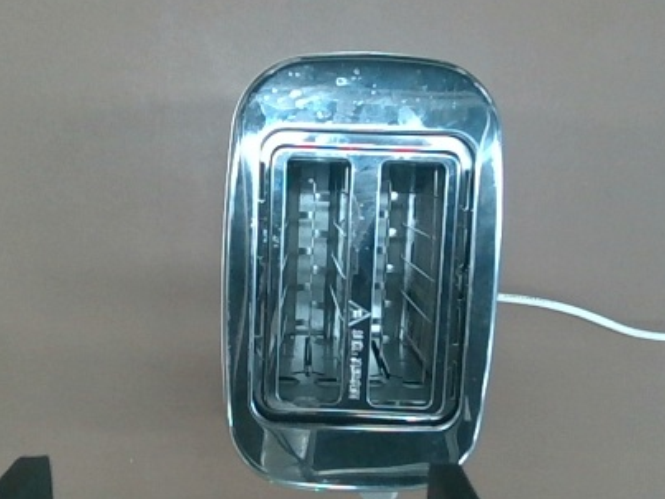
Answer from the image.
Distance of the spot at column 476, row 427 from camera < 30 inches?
Yes
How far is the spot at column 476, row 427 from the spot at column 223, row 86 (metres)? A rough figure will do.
Around 0.32 metres
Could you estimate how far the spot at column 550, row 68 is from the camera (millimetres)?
Around 529 millimetres
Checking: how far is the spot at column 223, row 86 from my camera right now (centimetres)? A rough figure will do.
Around 52 centimetres
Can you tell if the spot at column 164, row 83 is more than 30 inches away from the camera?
No
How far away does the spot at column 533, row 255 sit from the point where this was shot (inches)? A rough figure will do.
Around 22 inches
